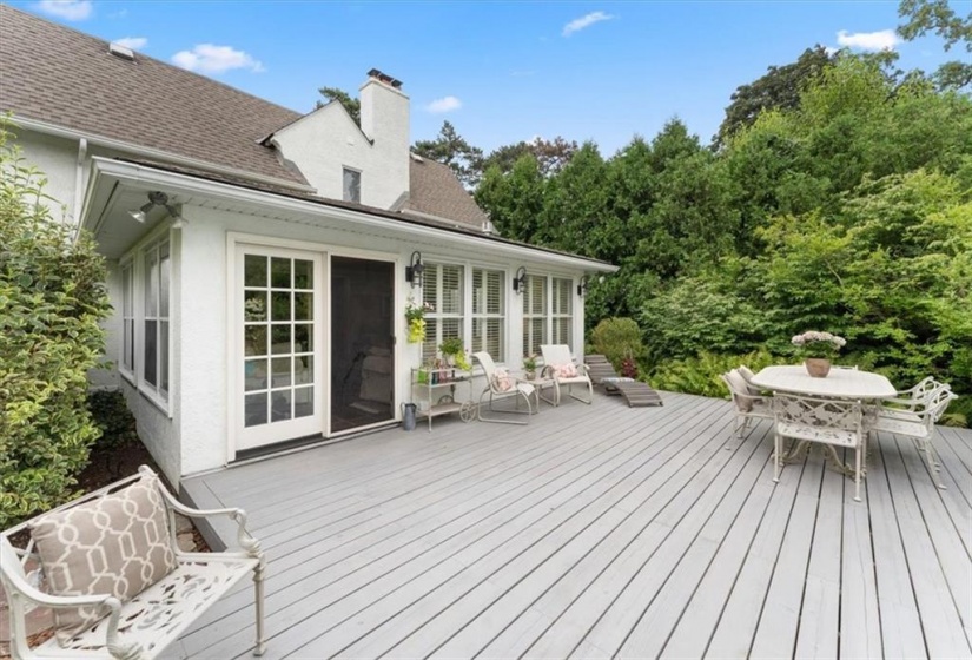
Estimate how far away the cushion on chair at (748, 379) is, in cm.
491.6
